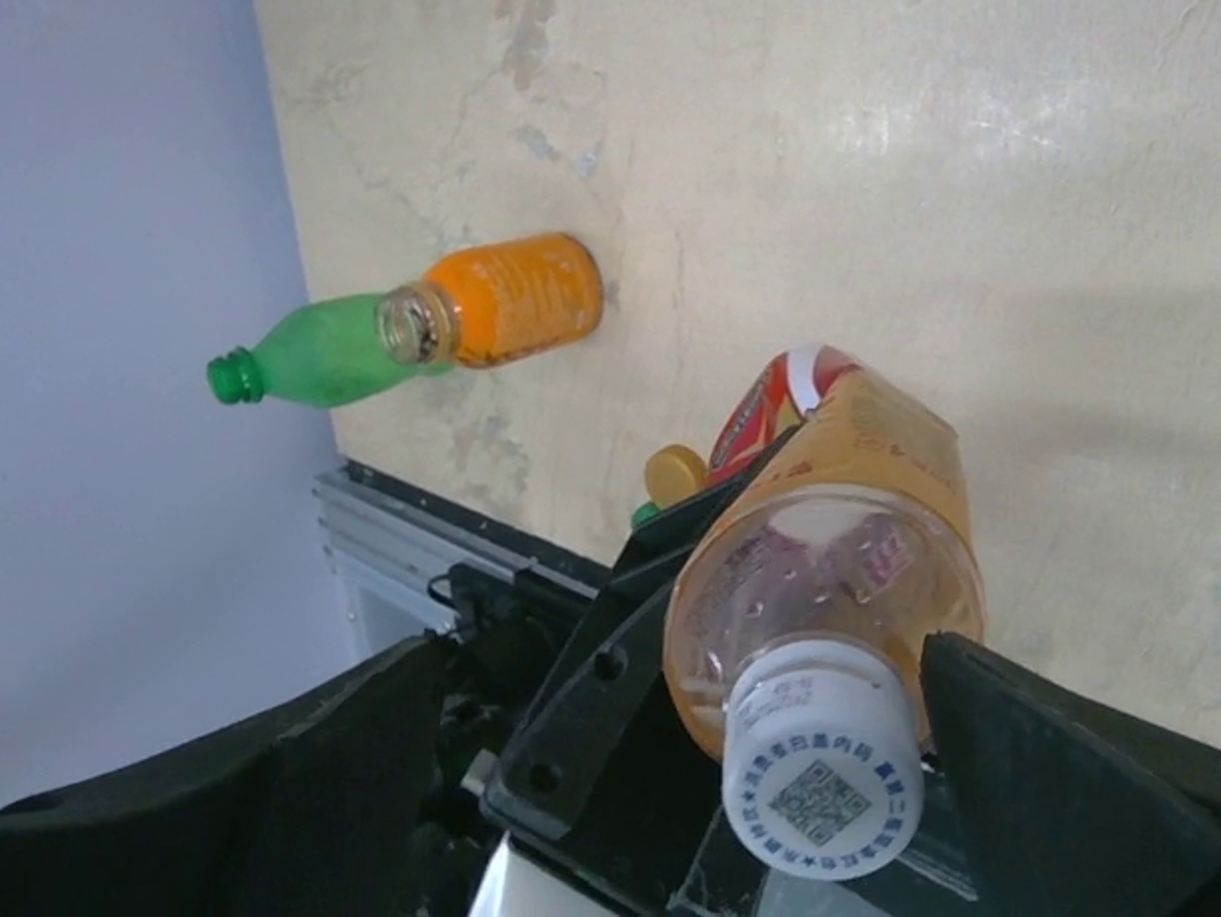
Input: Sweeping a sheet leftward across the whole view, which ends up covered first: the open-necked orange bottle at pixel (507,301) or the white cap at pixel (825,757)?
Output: the white cap
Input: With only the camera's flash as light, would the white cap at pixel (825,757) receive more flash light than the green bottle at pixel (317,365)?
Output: yes
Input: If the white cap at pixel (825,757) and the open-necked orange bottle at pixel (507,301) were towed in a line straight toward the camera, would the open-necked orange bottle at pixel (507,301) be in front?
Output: no
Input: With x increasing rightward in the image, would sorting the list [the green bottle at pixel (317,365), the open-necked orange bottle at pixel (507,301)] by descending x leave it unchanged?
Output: no
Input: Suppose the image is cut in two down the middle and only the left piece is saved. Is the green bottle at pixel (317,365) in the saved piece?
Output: yes
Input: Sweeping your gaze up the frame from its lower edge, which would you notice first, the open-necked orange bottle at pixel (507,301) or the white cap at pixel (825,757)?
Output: the white cap
